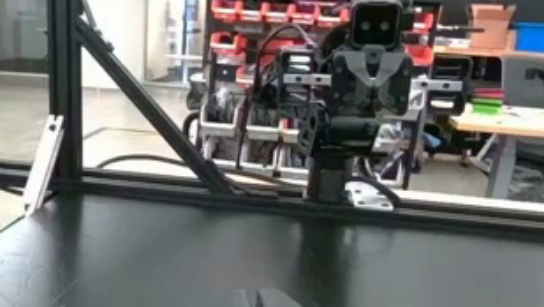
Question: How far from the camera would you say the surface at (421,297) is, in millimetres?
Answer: 547

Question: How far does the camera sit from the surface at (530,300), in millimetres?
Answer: 563

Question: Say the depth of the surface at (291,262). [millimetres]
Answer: 600

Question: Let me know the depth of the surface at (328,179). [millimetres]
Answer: 756

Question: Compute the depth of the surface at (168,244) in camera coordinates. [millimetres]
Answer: 610

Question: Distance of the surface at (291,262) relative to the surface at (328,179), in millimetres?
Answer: 183

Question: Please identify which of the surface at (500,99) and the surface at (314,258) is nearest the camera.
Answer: surface at (314,258)

